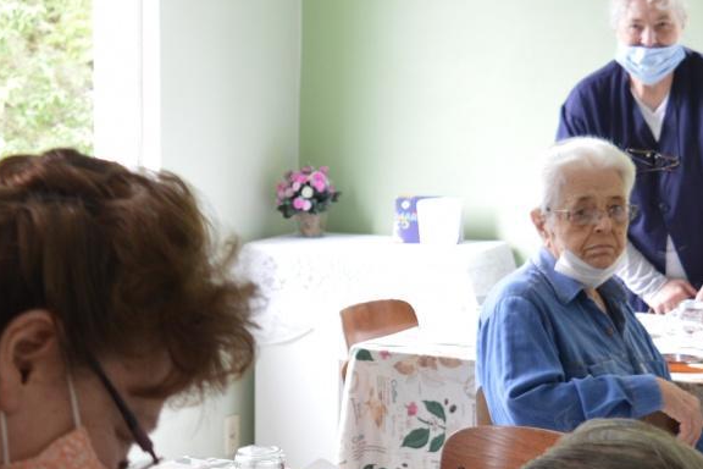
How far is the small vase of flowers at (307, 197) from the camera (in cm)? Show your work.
Edge pixels: (308, 165), (308, 237)
True size ≈ 26.3 cm
Apparent size = 237 − 165 = 72 px
Focal length ≈ 1790 px
Depth = focal length × true size ÷ apparent size = 1790 × 26.3 ÷ 72 = 653.8 cm
